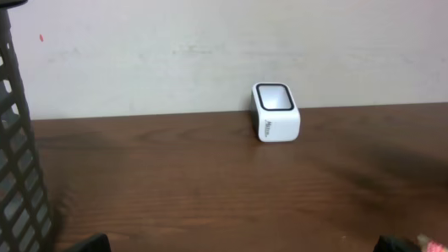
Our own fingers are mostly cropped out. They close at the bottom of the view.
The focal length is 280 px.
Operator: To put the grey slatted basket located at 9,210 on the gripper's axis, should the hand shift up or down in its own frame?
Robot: down
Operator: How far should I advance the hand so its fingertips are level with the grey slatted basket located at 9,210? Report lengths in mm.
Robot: 122 mm
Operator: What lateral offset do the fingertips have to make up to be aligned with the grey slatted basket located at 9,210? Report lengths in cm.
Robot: 20.5 cm left
